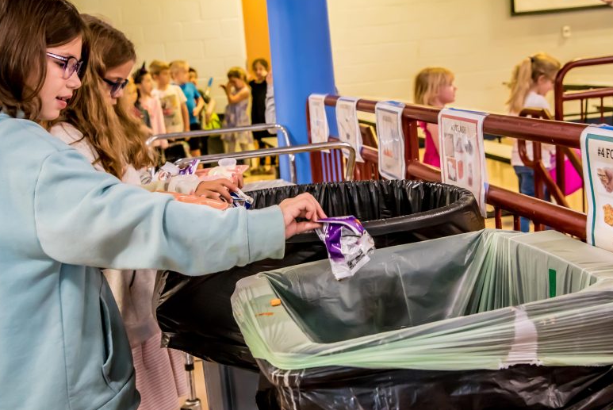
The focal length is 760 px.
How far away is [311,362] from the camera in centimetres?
90

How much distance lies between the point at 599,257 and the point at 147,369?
1.23 metres

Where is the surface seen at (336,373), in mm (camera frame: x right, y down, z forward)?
(36, 199, 894)

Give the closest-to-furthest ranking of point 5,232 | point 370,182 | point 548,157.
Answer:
point 5,232
point 370,182
point 548,157

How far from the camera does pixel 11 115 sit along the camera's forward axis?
1267 millimetres

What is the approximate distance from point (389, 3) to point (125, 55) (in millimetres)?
7710

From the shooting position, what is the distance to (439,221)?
135 centimetres

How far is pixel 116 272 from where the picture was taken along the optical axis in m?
1.82

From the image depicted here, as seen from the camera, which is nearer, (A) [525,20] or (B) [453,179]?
(B) [453,179]

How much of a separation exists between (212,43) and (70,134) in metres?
7.48

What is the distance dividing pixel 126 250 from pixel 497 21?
9.04 m

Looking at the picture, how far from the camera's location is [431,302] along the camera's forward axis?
1.31 m

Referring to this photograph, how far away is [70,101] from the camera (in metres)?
1.84

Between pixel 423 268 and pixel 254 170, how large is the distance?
25.1 ft

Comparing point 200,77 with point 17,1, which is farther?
point 200,77

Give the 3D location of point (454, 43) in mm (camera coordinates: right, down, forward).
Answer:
(1857, -2026, 9440)

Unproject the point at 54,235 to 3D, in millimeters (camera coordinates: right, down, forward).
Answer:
(-385, 47, 1153)

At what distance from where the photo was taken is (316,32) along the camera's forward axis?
12.2ft

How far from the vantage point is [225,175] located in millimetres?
2130

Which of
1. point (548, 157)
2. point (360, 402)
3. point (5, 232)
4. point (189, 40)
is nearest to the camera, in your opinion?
point (360, 402)

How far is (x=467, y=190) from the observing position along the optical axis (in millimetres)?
1533

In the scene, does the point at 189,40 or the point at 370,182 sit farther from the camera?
the point at 189,40

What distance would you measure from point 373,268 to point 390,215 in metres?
0.56
